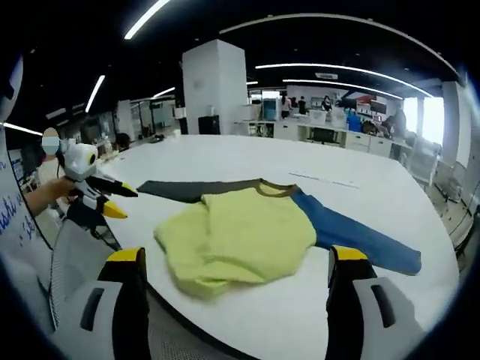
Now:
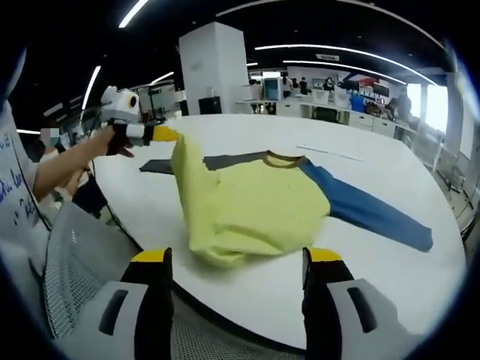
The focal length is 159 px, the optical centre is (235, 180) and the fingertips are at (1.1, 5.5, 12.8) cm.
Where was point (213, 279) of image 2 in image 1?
[200, 303]
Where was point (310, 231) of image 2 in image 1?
[294, 261]
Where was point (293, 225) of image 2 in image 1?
[278, 256]
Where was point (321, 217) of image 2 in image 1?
[307, 247]
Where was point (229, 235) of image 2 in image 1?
[217, 264]
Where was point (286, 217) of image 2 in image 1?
[272, 247]
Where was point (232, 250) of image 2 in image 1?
[218, 278]
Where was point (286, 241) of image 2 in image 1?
[269, 271]
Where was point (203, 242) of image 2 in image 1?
[192, 271]
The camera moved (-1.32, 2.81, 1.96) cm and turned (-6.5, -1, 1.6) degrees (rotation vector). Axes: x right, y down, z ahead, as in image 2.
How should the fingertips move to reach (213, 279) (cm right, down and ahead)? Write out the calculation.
Same point in image 1: (200, 303)
Lens distortion: too large to triangulate
Depth by eye ≈ 19.7 cm
Right of the camera ≈ -3.3 cm
Down from the camera ≈ 14.3 cm
Offset = (right, down, depth) − fingertips = (-3.3, 14.3, 19.7) − (1.1, 5.5, 12.8) = (-4.4, 8.8, 6.9) cm
Between the fingers? no
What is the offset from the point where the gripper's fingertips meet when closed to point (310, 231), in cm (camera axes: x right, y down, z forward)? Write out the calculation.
Same point in image 1: (294, 261)
Lens distortion: large, but it has little effect on this depth
With the camera's turn undone = (294, 261) rotated by (6.5, 1, -1.6) degrees = (296, 238)
Parallax in x = 296 − 310 = -14 px
Pixels from centre = 296 − 235 = 61 px
Depth = (focal length × move right − pixels from centre × move ahead) / parallax = (159 × (-1.32) − 61 × 1.96) / (-14) = (-209.88 − 119.56) / (-14) = -329.44 / (-14) = 23.5 cm
Right of the camera ≈ 12.3 cm
Down from the camera ≈ 8.5 cm
Offset = (right, down, depth) − fingertips = (12.3, 8.5, 23.5) − (1.1, 5.5, 12.8) = (11.2, 3.0, 10.7) cm
Between the fingers? no
